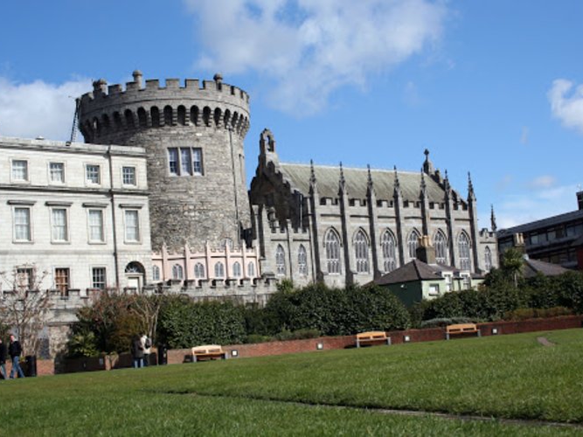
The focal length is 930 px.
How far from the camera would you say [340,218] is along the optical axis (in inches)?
3068

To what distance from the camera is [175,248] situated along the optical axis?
65457 millimetres

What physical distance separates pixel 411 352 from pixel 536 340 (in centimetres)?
513

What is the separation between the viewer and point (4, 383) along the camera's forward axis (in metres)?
28.8

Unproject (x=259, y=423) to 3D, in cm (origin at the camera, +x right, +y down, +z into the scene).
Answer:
(-46, 289, 1320)

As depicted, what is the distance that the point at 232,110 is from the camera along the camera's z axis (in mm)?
68885

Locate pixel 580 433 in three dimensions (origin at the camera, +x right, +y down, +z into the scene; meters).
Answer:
(3.40, 2.53, 10.97)

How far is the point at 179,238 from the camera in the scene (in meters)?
65.8

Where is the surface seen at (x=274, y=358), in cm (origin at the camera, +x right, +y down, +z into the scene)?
(-61, 487, 3244)

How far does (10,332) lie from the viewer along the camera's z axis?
43062 mm

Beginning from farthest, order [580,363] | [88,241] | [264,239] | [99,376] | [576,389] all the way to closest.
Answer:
[264,239] > [88,241] > [99,376] > [580,363] > [576,389]

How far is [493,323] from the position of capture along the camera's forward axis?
45258mm

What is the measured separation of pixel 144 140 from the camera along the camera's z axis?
6621 cm

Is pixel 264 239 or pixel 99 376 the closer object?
pixel 99 376

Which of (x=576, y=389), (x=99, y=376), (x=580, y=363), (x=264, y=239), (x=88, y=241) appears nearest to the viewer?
(x=576, y=389)

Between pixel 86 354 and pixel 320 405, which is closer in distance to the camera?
pixel 320 405

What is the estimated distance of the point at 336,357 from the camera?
27950mm

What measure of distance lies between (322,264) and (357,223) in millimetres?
6625

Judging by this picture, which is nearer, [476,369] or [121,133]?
[476,369]

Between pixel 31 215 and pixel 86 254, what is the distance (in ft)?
13.6

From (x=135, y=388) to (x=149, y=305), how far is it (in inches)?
939

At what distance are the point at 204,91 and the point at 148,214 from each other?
1208cm

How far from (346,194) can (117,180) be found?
973 inches
